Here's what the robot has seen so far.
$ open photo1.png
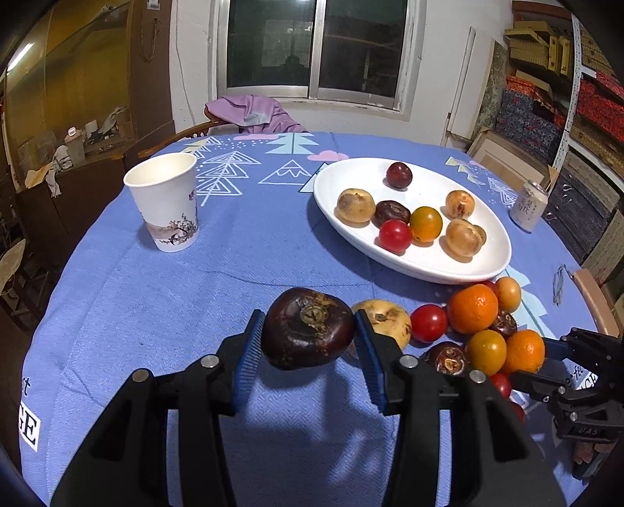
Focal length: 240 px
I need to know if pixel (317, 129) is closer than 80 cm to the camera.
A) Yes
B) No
B) No
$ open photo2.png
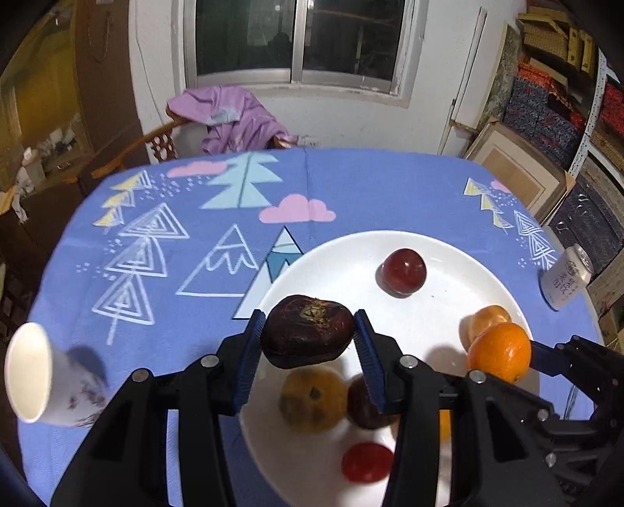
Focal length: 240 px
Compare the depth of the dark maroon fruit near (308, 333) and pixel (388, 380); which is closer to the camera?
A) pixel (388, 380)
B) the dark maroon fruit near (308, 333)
A) pixel (388, 380)
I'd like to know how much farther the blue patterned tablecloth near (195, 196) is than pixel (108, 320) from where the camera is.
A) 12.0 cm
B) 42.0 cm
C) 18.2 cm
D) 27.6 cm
A) 12.0 cm
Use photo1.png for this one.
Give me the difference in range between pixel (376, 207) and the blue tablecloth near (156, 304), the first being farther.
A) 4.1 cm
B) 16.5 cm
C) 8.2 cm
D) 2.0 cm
C) 8.2 cm
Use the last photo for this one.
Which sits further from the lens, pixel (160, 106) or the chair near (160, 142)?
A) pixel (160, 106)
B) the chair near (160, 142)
A) pixel (160, 106)
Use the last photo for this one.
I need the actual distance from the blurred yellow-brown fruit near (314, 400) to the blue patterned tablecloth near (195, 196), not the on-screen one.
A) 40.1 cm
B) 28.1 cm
B) 28.1 cm
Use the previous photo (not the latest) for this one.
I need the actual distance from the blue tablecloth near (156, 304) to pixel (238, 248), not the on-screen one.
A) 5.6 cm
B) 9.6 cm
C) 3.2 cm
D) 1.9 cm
B) 9.6 cm
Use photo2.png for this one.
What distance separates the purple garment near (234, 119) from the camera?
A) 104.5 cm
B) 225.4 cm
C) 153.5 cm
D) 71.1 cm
D) 71.1 cm
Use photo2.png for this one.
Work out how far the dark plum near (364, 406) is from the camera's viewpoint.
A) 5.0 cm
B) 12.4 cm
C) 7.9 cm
B) 12.4 cm
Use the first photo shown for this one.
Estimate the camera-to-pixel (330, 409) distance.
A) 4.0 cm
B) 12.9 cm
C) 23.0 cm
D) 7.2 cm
B) 12.9 cm
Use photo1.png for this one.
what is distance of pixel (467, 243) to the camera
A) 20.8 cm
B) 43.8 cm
A) 20.8 cm
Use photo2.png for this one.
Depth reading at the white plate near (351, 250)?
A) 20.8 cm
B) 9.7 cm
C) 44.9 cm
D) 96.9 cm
A) 20.8 cm
